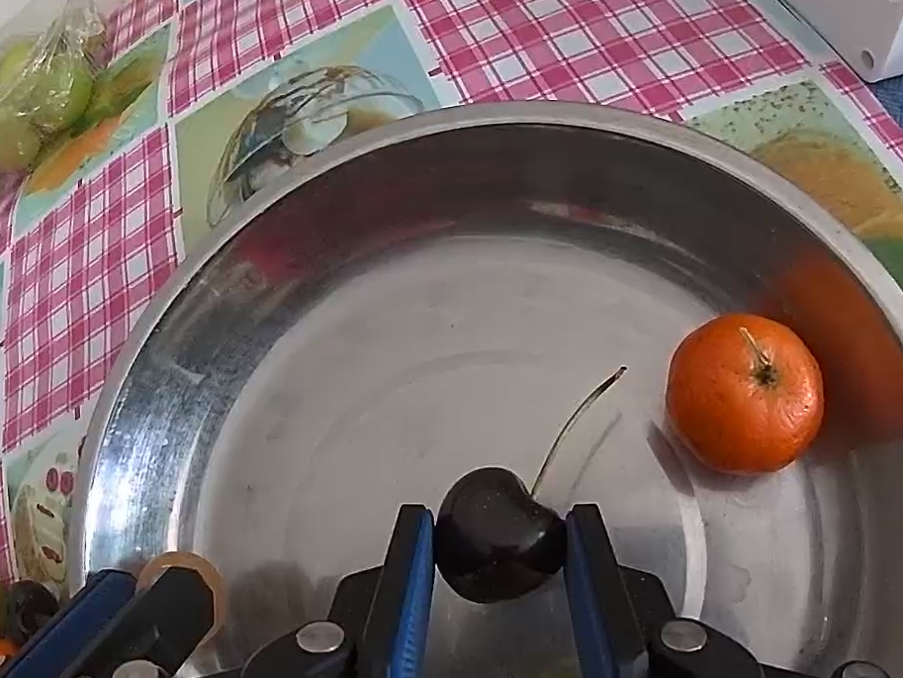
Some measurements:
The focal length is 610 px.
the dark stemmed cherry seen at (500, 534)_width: 1.0 inches.
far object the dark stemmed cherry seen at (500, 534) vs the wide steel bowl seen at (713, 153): The wide steel bowl.
